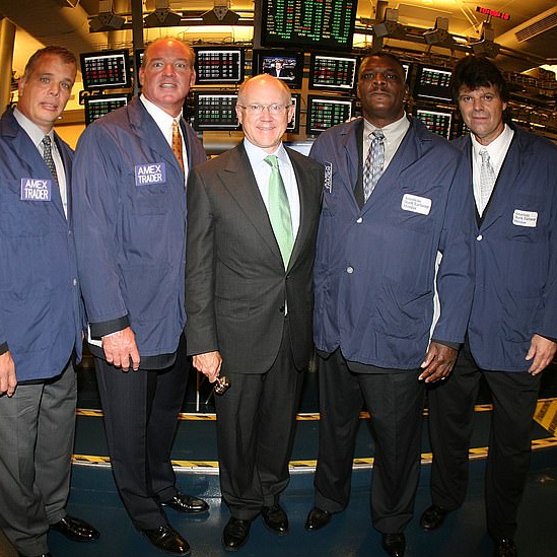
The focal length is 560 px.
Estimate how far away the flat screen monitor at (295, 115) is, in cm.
546.5
